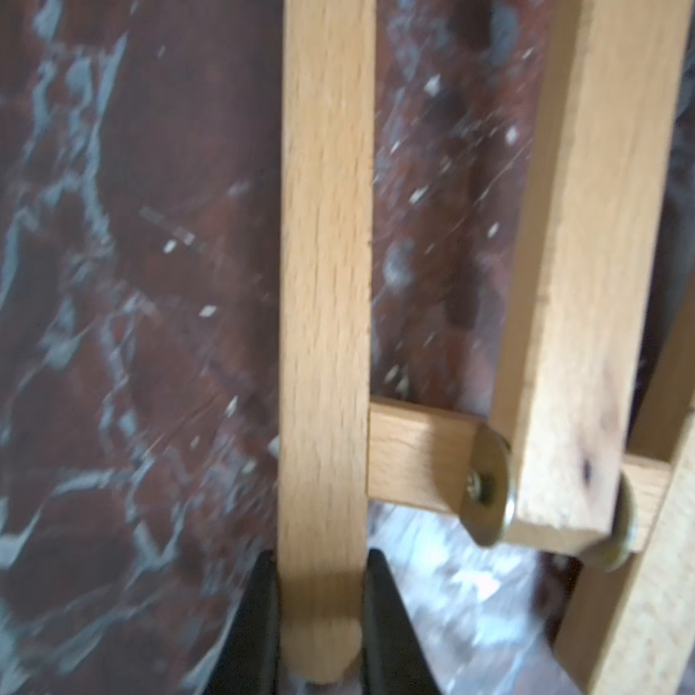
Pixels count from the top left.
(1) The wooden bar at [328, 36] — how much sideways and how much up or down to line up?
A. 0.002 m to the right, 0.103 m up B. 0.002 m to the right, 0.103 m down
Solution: A. 0.002 m to the right, 0.103 m up
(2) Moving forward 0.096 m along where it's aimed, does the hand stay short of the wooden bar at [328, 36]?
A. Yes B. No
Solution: B. No
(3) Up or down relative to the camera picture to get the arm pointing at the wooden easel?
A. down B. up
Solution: B. up
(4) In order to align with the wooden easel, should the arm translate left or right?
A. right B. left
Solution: A. right
